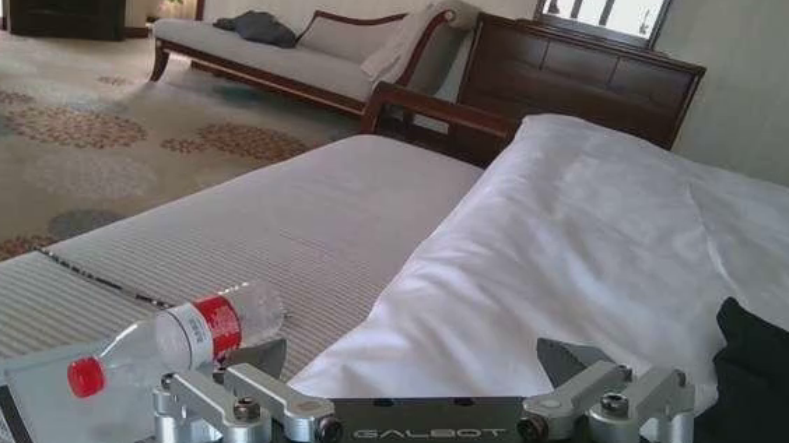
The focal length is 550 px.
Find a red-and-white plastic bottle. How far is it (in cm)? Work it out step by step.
Pixel: (186, 336)
Edge pixels: (69, 385), (280, 298)
Span in pixels = √((280 − 69)² + (385 − 298)²) = 228 px
True span ≈ 22.1 cm
Distance from the camera = focal length × true span / span in pixels = 550 × 22.1 / 228 = 53.3 cm
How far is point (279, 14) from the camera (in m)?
3.804
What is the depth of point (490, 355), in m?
0.381
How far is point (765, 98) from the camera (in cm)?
297.2
